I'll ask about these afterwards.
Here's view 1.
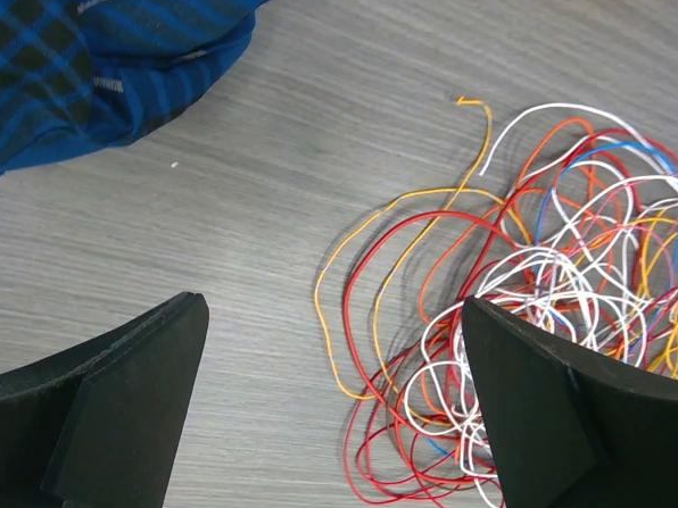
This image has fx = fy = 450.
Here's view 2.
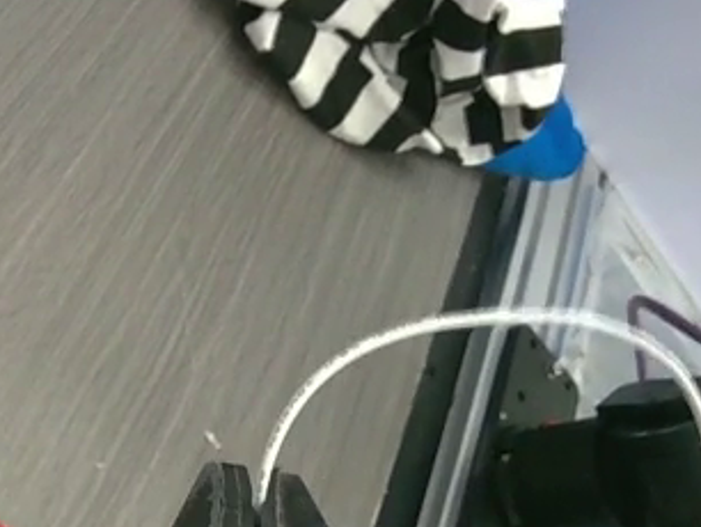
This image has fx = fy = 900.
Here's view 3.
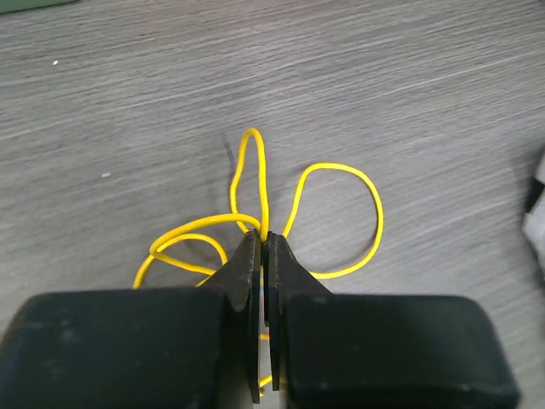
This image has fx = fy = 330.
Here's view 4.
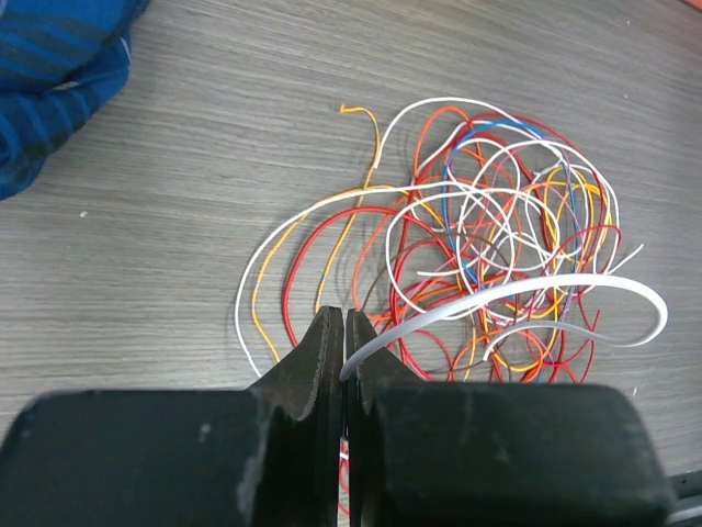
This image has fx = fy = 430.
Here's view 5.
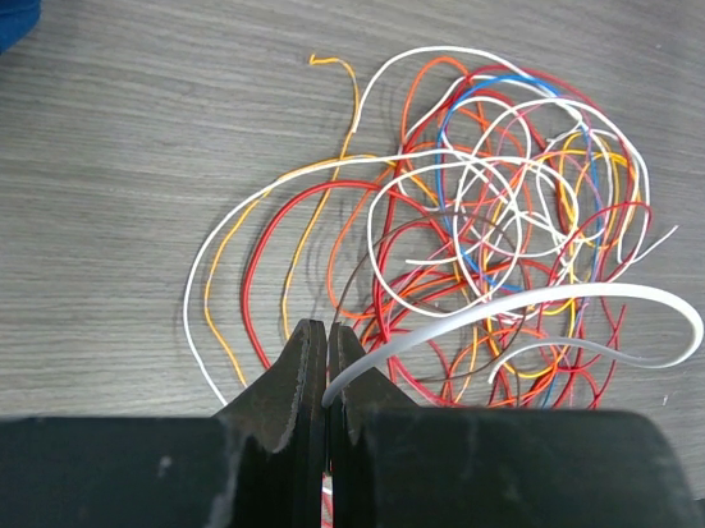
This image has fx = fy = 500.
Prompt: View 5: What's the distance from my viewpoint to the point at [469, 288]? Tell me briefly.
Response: 12.4 inches.

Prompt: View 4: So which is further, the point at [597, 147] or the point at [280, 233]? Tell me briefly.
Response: The point at [597, 147] sits farther back.

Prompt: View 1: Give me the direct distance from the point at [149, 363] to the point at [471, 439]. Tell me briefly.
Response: It's about 10.7 inches.

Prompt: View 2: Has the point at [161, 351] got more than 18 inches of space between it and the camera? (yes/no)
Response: no

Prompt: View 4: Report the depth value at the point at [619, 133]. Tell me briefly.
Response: About 15.1 inches.

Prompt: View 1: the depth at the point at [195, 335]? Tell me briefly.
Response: Somewhere near 5.4 inches.

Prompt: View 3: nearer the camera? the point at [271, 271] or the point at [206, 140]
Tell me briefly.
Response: Closer: the point at [271, 271]

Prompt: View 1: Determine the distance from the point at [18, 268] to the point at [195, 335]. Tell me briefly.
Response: The distance is about 5.8 inches.

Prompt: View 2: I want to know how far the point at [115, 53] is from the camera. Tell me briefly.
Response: Estimated at 14.7 inches.

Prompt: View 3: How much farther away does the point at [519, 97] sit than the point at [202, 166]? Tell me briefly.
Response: 1.8 inches behind.

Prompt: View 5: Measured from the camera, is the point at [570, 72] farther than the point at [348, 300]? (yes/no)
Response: yes

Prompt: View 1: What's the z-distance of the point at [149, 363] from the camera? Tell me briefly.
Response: About 4.1 inches.

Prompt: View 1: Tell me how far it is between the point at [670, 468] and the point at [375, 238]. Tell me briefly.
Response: Just about 8.5 inches.

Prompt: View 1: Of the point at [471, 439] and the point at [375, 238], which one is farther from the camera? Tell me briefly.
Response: That would be the point at [471, 439].

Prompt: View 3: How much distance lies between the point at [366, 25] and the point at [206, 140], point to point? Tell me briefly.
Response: That's roughly 4.9 inches.

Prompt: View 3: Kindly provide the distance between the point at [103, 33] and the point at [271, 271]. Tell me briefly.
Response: approx 6.4 inches

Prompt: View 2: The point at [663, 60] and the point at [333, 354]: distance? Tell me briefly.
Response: It's about 14.1 inches.

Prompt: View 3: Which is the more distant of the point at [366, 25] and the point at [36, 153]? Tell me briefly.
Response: the point at [366, 25]

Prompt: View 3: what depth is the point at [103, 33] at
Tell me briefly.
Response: About 7.0 inches from the camera.

